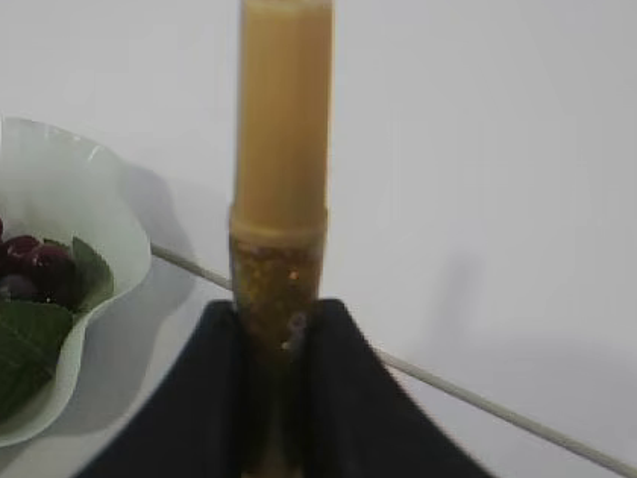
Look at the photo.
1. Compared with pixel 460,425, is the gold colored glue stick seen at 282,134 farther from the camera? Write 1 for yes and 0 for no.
0
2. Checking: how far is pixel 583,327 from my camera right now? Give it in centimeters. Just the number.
33.5
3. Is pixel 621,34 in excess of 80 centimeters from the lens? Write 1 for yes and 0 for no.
0
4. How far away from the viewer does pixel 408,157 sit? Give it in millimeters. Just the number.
419
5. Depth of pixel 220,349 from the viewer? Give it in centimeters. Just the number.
10.0
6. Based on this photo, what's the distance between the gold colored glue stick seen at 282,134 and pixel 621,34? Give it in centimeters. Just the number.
44.0
